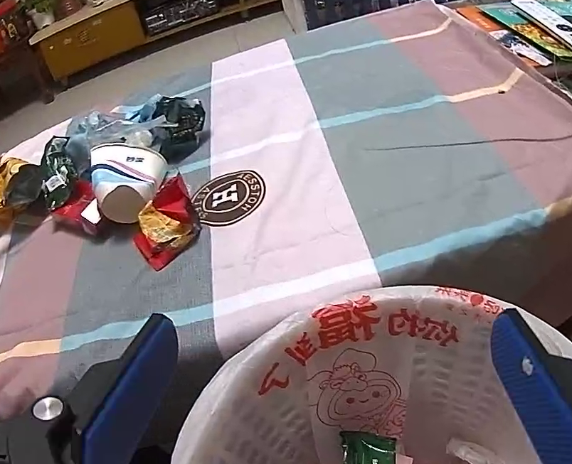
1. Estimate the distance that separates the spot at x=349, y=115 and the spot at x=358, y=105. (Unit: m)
Estimated: 0.02 metres.
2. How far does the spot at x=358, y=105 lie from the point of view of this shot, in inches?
That's 20 inches.
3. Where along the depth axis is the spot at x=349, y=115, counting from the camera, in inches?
19 inches or so.
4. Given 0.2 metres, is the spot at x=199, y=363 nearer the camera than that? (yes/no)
No
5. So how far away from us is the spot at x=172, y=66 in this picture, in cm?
208 centimetres from the camera.
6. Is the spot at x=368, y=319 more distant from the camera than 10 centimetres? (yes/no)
Yes
